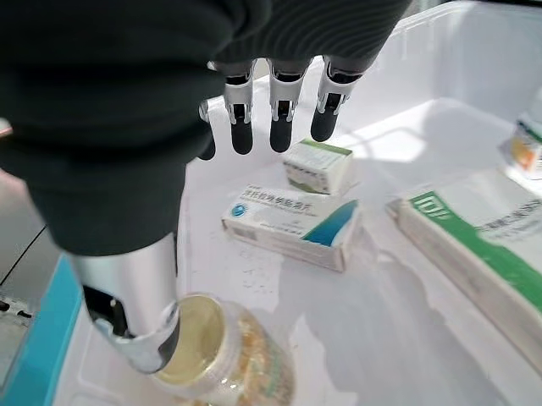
Find the depth of the yellow-lidded jar. ~11.2 cm
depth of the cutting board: I don't see the cutting board anywhere in the frame.
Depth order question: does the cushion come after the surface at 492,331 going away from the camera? I can't find the cushion in this picture.
i need the depth for the long green-and-white box ~16.5 cm
Please identify which of the surface at 183,271 and the surface at 505,240 is nearest the camera. the surface at 505,240
what is distance of the surface at 100,57 to the camera ~4.1 cm
